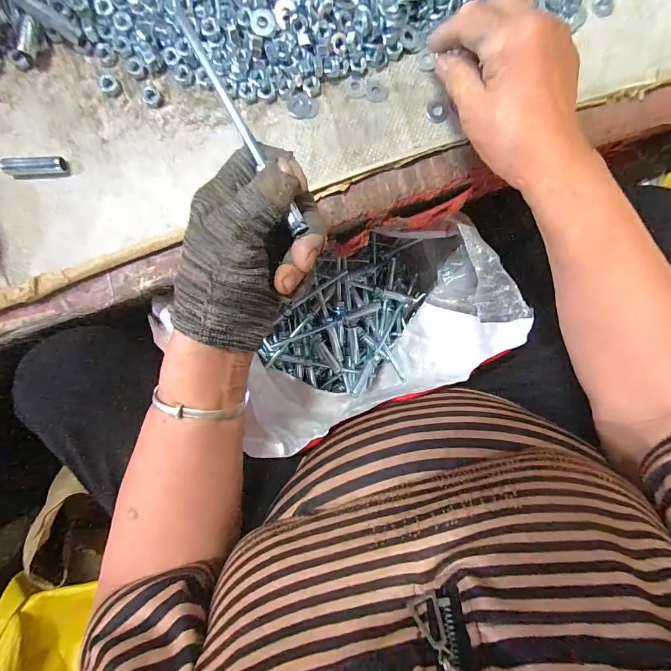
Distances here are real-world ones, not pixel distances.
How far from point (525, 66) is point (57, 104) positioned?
339 mm

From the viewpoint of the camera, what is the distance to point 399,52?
29.8 centimetres

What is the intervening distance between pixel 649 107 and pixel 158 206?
0.426 metres

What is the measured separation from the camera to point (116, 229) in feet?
0.938

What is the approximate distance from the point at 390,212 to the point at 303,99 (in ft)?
0.374

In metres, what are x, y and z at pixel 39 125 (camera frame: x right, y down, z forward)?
(-0.232, -0.165, 0.284)

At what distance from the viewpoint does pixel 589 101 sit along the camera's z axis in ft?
1.020

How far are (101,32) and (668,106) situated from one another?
470 millimetres

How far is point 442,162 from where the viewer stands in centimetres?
30.9

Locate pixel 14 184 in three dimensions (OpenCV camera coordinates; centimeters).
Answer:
(-25.0, -11.7, 28.2)

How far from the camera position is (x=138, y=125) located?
0.953 feet

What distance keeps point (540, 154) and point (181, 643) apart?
1.198 feet

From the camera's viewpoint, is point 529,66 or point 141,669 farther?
point 529,66

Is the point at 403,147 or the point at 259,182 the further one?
the point at 403,147

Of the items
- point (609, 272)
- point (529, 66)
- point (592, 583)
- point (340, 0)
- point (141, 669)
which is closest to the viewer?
point (592, 583)

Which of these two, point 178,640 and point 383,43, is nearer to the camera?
point 178,640

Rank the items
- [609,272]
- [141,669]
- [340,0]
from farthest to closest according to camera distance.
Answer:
[340,0]
[609,272]
[141,669]

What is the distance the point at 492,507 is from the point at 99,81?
411mm

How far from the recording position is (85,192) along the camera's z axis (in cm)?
28.7

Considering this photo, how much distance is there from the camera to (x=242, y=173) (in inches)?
8.77

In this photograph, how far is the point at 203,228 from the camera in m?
0.207

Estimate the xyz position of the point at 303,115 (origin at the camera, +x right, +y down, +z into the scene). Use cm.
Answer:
(-2.6, -17.9, 29.5)

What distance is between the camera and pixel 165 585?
0.772 ft
